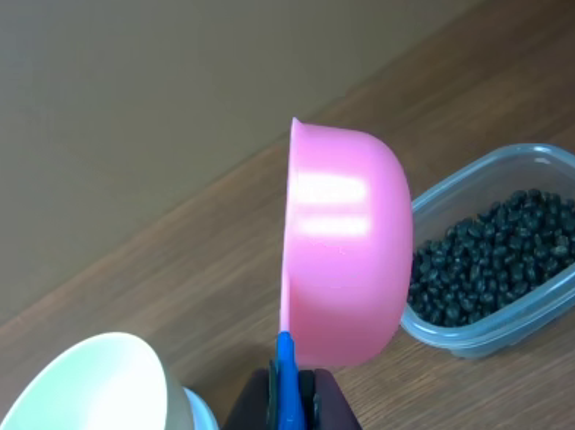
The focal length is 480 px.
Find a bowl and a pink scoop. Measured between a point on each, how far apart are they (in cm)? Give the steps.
Bowl: at (521, 167), depth ≈ 34.9 cm
Pink scoop: at (348, 212), depth ≈ 10.2 cm
Offset in the image plane ≈ 16.1 cm
Depth offset = 34.9 - 10.2 = 24.7 cm
Straight-line distance = sqrt(offset in the image plane^2 + depth offset^2) = sqrt(16.1^2 + 24.7^2) = 29.5 cm
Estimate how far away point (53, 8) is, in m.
0.452
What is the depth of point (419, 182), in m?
0.471
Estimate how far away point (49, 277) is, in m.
0.631
